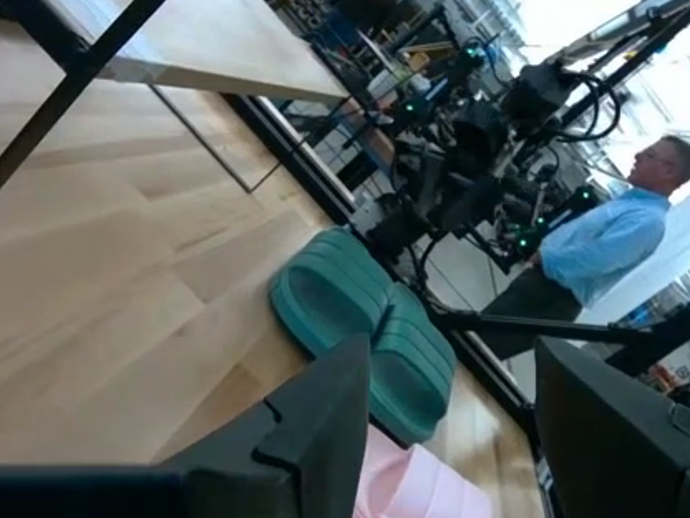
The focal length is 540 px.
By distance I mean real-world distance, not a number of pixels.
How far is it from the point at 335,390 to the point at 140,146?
41.8 cm

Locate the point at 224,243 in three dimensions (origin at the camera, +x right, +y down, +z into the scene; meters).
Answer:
(-0.095, -0.012, 0.449)

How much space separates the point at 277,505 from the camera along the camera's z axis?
1.97 inches

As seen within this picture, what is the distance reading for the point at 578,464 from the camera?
3.10 inches

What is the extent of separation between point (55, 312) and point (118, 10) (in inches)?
5.84

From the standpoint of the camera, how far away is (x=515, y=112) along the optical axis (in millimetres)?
610

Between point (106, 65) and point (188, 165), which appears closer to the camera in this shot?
point (106, 65)

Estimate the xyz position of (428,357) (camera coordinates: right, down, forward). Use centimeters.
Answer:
(8.0, 9.3, 49.9)

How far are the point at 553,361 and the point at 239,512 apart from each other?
63mm

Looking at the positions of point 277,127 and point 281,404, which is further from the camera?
point 277,127

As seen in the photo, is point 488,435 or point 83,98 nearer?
point 83,98

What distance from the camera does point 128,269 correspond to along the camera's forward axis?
33.9cm

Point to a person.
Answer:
(607,239)

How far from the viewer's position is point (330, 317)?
0.454 m

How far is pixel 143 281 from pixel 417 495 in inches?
8.39

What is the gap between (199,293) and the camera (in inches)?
14.85

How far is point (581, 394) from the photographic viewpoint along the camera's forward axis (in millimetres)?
78

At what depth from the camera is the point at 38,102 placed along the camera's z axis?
38.6cm
